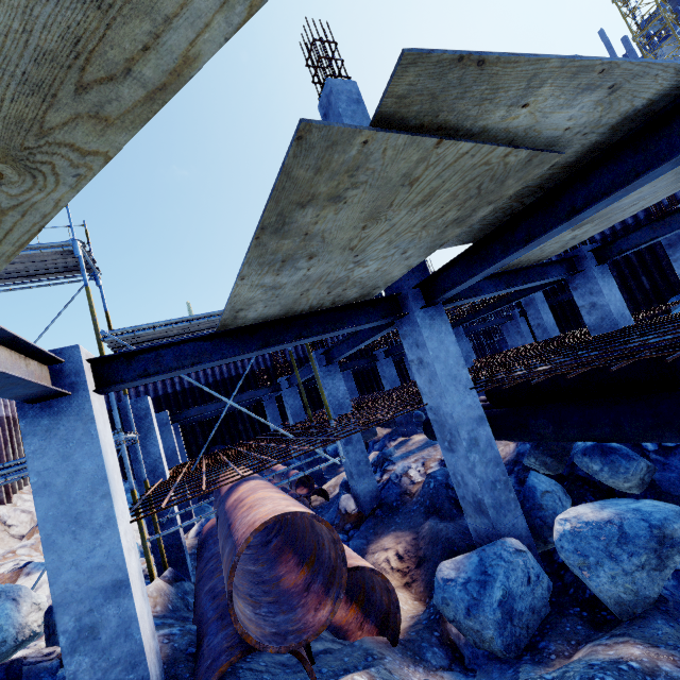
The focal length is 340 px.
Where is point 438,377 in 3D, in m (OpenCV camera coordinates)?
(1.54, 0.59, 5.31)

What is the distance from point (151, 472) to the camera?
308 inches

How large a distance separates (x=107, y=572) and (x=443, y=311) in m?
5.39

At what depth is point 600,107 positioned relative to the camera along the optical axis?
7.83 ft

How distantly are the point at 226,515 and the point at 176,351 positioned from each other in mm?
2644

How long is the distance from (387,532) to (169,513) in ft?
16.5

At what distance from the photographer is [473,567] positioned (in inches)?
184

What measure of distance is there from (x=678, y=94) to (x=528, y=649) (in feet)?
19.0

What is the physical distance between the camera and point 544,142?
8.54 feet

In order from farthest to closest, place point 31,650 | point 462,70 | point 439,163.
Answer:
point 31,650, point 439,163, point 462,70

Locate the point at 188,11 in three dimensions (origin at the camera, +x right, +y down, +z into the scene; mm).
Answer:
(-463, -1005, 1039)

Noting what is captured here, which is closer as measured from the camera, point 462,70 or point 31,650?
point 462,70

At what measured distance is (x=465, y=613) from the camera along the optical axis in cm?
431

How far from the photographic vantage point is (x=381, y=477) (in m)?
11.5

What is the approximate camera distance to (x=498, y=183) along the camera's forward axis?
2.87 meters

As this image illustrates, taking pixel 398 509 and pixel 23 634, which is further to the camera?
pixel 398 509

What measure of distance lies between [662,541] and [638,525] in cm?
22

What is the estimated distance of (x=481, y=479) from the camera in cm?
511

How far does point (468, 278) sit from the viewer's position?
450 centimetres

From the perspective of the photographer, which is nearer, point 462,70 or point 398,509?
point 462,70

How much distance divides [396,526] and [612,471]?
15.6 ft

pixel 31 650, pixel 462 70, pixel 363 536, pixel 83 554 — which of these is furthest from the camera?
pixel 363 536

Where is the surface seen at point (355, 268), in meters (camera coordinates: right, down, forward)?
(0.17, -0.80, 3.77)
